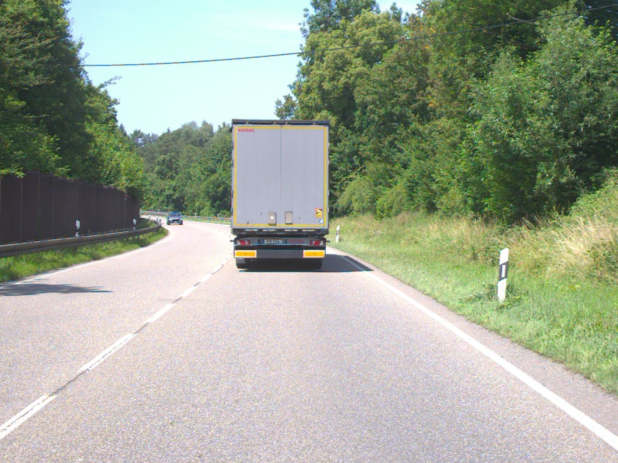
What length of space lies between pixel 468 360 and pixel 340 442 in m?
5.48

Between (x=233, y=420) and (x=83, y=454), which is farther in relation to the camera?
(x=233, y=420)

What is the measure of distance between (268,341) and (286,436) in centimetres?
701

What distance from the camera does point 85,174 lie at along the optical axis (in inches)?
2486

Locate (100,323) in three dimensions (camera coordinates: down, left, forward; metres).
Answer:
(1.25, 2.84, 19.36)

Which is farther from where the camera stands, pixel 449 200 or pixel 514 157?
pixel 449 200

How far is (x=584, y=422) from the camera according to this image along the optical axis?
10288 millimetres

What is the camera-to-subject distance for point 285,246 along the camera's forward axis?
3730cm

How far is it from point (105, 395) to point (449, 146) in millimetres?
60679

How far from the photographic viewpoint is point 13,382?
41.3ft

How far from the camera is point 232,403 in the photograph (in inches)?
439

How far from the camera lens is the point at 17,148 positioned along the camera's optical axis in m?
44.8

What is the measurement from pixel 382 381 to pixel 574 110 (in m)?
30.1

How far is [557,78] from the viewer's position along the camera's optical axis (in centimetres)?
4184

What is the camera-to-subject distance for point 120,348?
15448mm

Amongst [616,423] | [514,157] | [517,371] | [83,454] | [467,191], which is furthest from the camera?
[467,191]

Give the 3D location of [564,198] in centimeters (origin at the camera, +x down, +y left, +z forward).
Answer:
(-98, -762, 4213)

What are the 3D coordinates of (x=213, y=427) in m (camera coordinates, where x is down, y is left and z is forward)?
(1.37, 0.67, 9.95)

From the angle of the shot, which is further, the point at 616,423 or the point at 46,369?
the point at 46,369

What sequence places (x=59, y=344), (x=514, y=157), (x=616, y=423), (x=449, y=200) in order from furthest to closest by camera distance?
1. (x=449, y=200)
2. (x=514, y=157)
3. (x=59, y=344)
4. (x=616, y=423)

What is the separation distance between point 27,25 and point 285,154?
20.8m

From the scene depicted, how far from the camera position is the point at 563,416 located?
10617 millimetres

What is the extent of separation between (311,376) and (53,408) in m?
2.97
